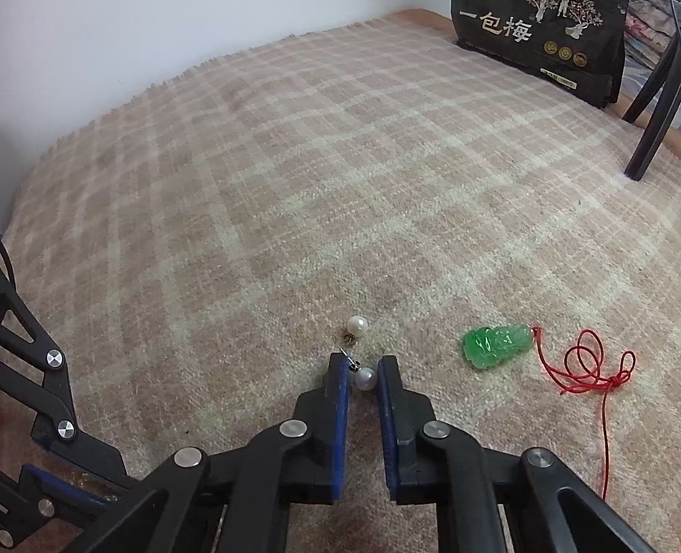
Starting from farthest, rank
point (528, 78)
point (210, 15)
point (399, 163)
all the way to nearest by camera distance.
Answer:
point (210, 15), point (528, 78), point (399, 163)

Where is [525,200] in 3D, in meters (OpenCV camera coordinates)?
(0.105, -0.043, 0.171)

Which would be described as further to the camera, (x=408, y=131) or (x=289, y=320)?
(x=408, y=131)

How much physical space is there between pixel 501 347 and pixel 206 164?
0.730 ft

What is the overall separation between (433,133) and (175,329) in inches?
8.06

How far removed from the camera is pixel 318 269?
15.6cm

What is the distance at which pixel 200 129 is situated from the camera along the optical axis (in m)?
0.265

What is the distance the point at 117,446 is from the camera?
0.112 metres

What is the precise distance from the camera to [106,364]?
0.138 m

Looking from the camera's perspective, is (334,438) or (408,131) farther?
(408,131)

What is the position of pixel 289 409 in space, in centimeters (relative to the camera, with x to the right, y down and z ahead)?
(-1.9, 4.9, 11.8)

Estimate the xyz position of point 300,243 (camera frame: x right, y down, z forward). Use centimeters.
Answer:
(-2.0, -1.6, 16.7)

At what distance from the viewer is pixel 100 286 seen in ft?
0.557

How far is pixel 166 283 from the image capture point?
0.163m

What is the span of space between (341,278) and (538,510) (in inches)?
4.74

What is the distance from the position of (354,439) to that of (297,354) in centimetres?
4.1

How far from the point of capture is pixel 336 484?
0.222 feet

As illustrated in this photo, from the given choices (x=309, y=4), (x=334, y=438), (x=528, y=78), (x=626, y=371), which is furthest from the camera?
(x=309, y=4)

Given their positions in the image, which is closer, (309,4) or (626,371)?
(626,371)

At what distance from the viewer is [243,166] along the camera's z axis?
0.217m

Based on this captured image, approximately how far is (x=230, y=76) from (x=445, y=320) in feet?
1.231

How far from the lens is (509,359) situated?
0.391 feet

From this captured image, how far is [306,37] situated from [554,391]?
52.9cm
